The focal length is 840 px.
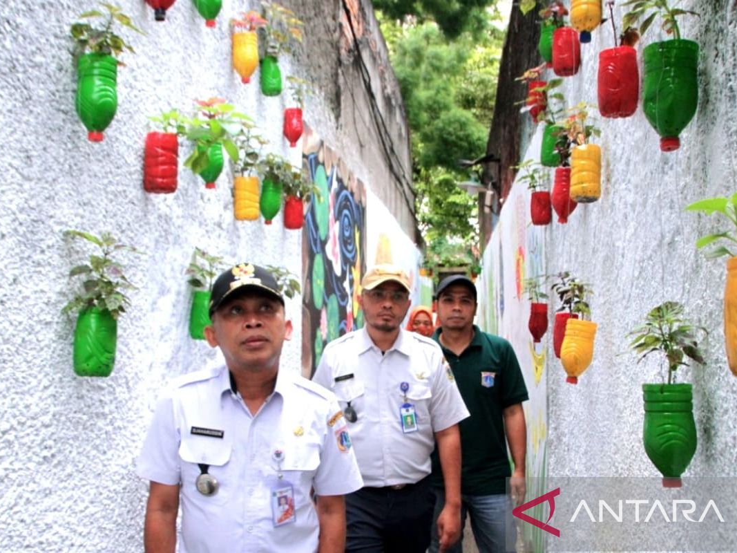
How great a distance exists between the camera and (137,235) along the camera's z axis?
3.22m

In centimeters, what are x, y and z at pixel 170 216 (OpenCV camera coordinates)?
(-84, -26, 358)

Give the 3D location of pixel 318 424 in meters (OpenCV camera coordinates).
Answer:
(-0.14, 0.42, 2.37)

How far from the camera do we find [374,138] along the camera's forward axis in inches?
432

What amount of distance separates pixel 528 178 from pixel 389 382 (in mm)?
2899

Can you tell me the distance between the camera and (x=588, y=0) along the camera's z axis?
126 inches

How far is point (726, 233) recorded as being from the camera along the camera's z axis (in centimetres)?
174

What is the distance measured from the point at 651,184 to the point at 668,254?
311 millimetres

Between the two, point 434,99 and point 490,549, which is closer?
point 490,549

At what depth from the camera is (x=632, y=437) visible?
2888 mm

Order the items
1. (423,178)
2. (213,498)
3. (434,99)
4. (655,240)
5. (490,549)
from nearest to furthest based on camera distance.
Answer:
(213,498) < (655,240) < (490,549) < (434,99) < (423,178)

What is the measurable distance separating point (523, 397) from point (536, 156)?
237cm

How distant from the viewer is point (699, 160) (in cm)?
222

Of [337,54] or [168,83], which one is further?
[337,54]

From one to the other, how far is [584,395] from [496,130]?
297 inches

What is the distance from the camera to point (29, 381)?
2450mm

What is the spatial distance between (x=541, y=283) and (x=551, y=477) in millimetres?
1316

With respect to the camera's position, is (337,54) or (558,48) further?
(337,54)

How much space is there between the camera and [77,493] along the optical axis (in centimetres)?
270

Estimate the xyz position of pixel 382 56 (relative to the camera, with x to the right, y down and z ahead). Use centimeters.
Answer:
(20, -314, 1205)

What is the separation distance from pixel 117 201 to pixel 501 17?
14.9 m

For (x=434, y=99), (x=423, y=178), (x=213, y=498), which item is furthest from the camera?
(x=423, y=178)

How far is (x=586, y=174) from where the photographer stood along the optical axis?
341 cm
